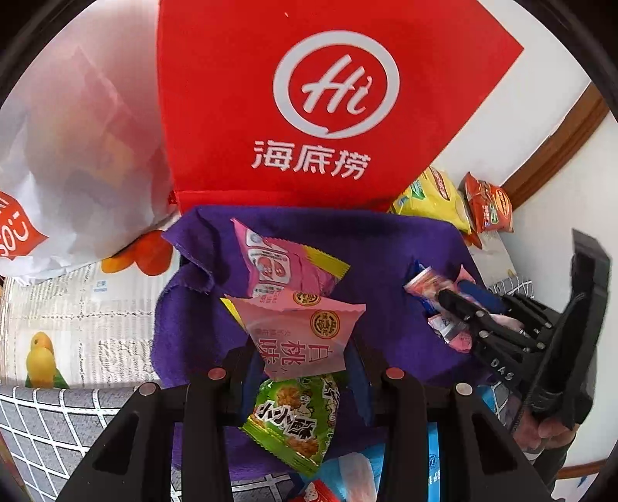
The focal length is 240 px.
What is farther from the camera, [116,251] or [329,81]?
[116,251]

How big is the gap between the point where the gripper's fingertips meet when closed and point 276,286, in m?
0.030

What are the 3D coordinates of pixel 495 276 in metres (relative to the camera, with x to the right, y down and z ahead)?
(0.337, 0.014, 0.320)

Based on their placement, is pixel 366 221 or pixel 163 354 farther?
pixel 366 221

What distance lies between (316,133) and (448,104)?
4.23 inches

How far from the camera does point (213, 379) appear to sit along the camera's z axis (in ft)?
0.230

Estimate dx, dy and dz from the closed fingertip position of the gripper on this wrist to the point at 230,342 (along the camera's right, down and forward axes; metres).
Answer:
(-0.058, 0.023, 0.042)

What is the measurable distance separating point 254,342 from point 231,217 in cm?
13.8

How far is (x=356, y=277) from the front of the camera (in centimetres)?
23.1

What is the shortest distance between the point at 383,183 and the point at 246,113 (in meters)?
0.138

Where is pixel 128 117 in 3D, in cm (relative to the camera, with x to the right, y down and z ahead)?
(-14.1, -12.1, 12.1)

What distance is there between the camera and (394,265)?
249 mm

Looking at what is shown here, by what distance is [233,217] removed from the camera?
0.199 meters

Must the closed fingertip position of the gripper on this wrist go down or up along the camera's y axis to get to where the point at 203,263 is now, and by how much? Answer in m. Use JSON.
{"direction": "up", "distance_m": 0.039}

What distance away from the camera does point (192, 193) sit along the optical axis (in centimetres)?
17.9

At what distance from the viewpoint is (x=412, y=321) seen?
22.7cm

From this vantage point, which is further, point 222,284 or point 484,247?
point 484,247

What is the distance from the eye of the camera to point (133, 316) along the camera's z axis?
0.163 metres

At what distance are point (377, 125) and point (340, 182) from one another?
6.3 cm

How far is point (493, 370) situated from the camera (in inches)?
4.30

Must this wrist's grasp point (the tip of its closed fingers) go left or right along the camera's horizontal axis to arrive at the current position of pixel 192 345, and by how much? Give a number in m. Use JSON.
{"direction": "left", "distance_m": 0.076}

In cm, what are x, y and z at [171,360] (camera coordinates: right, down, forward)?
(-8.7, 6.0, 12.9)

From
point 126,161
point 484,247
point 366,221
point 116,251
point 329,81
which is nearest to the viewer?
point 329,81

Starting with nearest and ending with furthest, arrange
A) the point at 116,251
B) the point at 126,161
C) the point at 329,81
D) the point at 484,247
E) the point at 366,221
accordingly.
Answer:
the point at 329,81 → the point at 126,161 → the point at 116,251 → the point at 366,221 → the point at 484,247

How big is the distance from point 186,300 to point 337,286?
133 mm

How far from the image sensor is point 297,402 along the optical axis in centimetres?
12.3

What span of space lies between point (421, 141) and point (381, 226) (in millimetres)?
107
